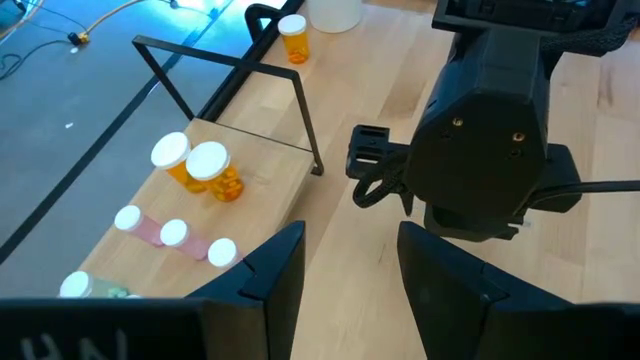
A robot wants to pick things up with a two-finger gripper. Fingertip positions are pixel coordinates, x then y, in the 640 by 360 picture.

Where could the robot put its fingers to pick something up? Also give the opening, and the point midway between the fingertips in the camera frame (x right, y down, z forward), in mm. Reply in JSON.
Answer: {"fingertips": [[216, 280], [248, 241]], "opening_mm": 48, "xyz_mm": [-89, 77, 322]}

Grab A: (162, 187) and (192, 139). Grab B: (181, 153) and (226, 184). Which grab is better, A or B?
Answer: A

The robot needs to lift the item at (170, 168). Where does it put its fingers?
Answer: [[162, 182], [236, 154]]

